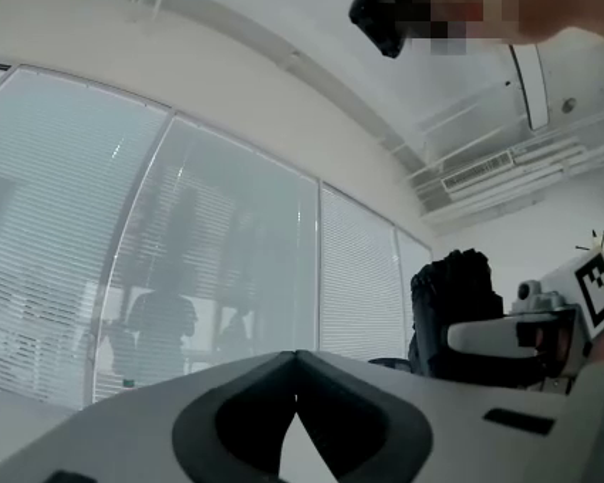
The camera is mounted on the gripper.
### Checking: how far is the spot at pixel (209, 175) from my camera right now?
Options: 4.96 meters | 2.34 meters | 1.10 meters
1.10 meters

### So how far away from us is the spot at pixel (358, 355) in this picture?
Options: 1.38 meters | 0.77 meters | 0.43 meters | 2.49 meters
1.38 meters

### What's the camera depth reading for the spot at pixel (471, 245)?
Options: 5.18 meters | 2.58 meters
2.58 meters

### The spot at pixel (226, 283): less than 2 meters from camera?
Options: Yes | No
Yes

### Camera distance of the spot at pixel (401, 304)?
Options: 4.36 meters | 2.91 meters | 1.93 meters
1.93 meters

